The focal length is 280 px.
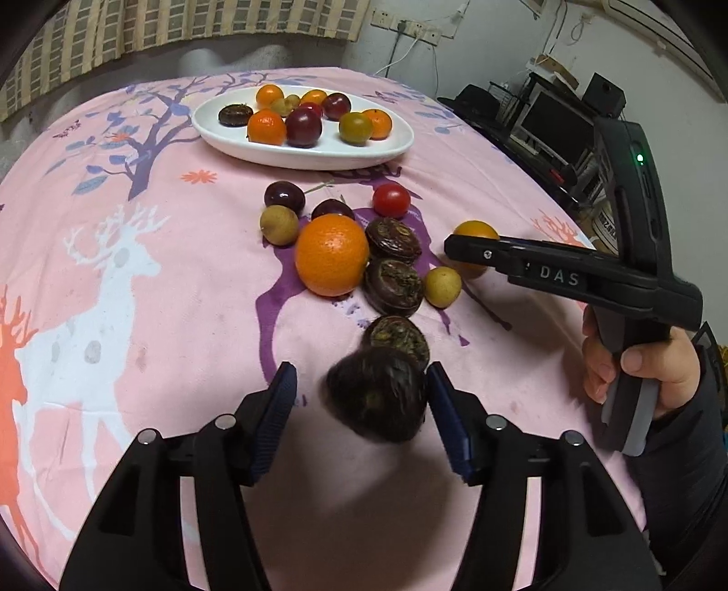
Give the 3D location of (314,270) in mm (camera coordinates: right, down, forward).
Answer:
(-23, -14, 140)

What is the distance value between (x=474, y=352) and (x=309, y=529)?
0.463 ft

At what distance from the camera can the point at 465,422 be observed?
7.6cm

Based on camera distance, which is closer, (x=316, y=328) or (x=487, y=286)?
(x=316, y=328)

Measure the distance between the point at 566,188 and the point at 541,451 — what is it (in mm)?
1079

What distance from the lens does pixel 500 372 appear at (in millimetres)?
164

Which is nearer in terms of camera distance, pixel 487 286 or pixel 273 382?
pixel 273 382

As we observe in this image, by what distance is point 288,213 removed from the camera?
0.167 m

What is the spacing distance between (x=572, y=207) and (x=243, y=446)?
3.713 ft

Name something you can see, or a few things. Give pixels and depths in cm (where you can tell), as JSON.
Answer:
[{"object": "oval white plate", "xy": [314, 157], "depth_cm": 20.0}, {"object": "small yellow-green fruit", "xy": [442, 287], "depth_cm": 16.7}, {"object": "large orange", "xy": [331, 255], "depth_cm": 13.8}, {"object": "red tomato", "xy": [391, 200], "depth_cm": 21.3}, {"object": "dark water chestnut", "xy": [376, 393]}]

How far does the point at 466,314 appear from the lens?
185 millimetres

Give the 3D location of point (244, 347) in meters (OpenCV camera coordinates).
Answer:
(-0.059, 0.025, 0.133)

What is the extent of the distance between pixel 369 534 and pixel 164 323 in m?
0.149

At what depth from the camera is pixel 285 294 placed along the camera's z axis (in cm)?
15.6

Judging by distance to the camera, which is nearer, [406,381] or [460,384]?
[406,381]

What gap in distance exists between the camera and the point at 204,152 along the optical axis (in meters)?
0.224

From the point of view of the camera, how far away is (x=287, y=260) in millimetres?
171

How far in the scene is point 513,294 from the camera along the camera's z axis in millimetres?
212
